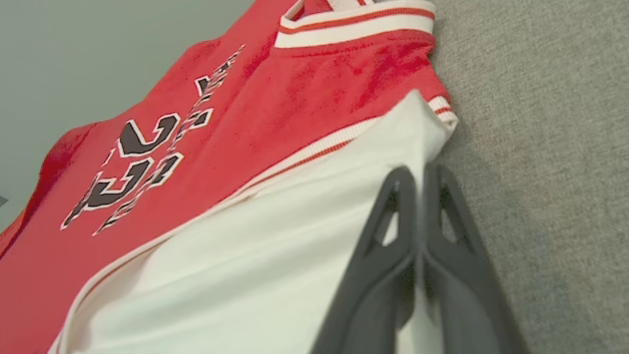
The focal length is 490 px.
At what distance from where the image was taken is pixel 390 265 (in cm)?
7.8

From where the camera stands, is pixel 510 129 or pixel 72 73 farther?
pixel 72 73

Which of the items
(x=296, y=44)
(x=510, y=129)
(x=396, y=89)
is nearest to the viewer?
(x=510, y=129)

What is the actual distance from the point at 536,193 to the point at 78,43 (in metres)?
0.814

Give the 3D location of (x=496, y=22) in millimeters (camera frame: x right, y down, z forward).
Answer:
(76, -65, 198)

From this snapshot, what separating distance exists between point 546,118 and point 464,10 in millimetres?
88

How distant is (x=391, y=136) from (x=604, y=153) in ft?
0.212

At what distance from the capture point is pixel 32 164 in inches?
41.64

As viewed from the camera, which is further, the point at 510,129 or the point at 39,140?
the point at 39,140

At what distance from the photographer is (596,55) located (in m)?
0.154

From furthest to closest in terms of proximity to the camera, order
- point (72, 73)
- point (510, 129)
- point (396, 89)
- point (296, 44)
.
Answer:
point (72, 73) > point (296, 44) > point (396, 89) > point (510, 129)

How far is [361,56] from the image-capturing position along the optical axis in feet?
0.699

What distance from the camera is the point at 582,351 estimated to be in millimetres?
113

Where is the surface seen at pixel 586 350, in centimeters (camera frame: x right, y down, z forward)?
(6.4, 4.2, 11.3)

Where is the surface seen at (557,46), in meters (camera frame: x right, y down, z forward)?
(0.088, -0.047, 0.167)

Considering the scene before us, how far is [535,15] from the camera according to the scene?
18.4 cm

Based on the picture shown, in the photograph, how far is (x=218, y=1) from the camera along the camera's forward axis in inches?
28.10

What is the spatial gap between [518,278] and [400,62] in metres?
0.108

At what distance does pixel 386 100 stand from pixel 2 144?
1.030m

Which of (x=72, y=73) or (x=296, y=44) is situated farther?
(x=72, y=73)

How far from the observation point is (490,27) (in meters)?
0.199

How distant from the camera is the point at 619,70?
0.145 m

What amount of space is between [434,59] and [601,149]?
93mm
